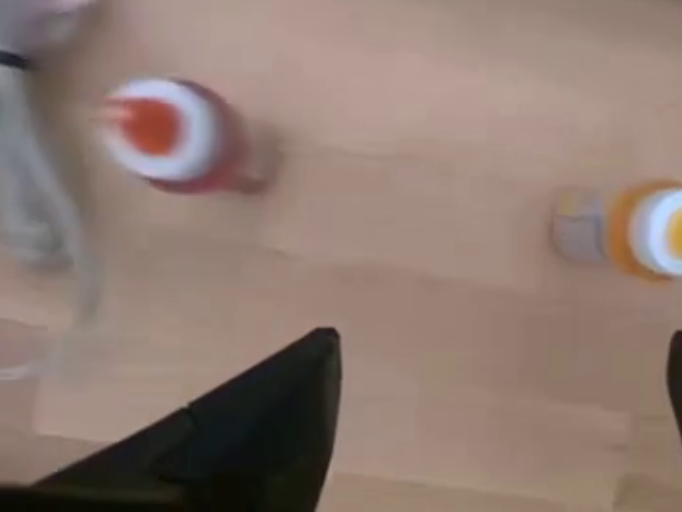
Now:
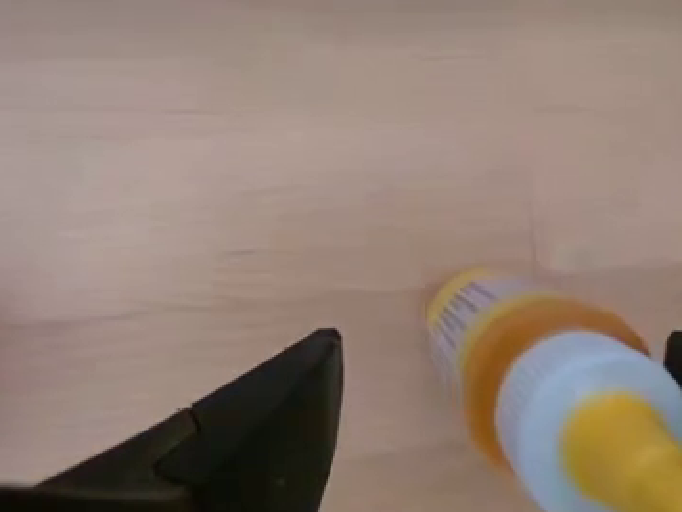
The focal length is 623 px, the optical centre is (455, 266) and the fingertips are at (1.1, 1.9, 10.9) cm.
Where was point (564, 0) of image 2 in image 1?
out of view
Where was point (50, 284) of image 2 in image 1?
[343, 127]
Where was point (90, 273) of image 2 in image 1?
[370, 127]
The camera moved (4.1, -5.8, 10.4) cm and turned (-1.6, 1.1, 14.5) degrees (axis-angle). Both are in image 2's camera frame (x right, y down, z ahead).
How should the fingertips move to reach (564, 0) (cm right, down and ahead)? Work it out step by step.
Match in image 1: out of view, so can't triangulate
Depth ≈ 17.9 cm
Right of the camera = (x - centre x) * depth / focal length = (564 - 455) * 17.9 / 623 = 3.1 cm
Down from the camera = (y - centre y) * depth / focal length = (0 - 266) * 17.9 / 623 = -7.6 cm
From the fingertips = (right, down, depth) - fingertips = (3.1, -7.6, 17.9) - (1.1, 1.9, 10.9) = (2.0, -9.5, 7.0) cm
If I closed now, would that point be between the fingertips? no
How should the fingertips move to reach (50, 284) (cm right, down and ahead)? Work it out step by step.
Match in image 1: (343, 127)
Lens distortion: small
Without the rotation = (343, 127) rotated by (1.6, -1.1, -14.5) degrees = (296, 143)
Disparity in x = 296 - 50 = 246 px
Pixels from centre = 296 - 455 = -159 px
Depth = (focal length * move right - pixels from centre * move ahead) / disparity = (623 * 4.1 - (-159) * 10.4) / 246 = (2554.3 - (-1653.6)) / 246 = 4207.9 / 246 = 17.1 cm
Right of the camera = (x - centre x) * depth / focal length = (50 - 455) * 17.1 / 623 = -11.1 cm
Down from the camera = (y - centre y) * depth / focal length = (284 - 266) * 17.1 / 623 = 0.5 cm
From the fingertips = (right, down, depth) - fingertips = (-11.1, 0.5, 17.1) - (1.1, 1.9, 10.9) = (-12.2, -1.4, 6.2) cm
If I closed now, would that point be between the fingertips? no
